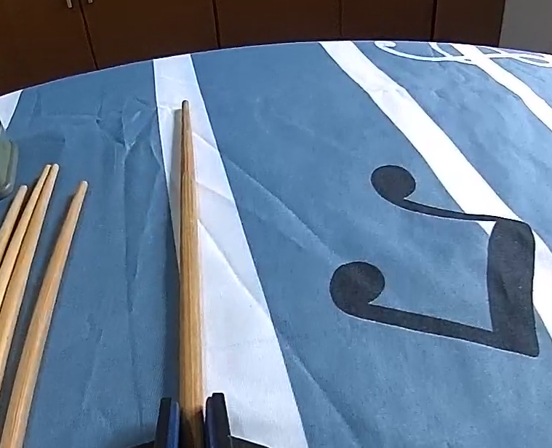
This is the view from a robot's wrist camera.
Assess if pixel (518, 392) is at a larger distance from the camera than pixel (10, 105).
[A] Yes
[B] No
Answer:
B
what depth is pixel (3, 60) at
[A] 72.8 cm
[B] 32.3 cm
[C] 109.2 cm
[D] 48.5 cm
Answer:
C
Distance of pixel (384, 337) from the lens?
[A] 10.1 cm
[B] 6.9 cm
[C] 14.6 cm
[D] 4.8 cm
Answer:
C
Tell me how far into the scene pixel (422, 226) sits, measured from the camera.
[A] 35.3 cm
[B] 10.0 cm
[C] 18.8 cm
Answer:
C
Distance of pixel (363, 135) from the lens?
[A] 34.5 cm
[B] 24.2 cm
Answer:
B
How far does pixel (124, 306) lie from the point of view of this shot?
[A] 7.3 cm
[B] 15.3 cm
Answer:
B
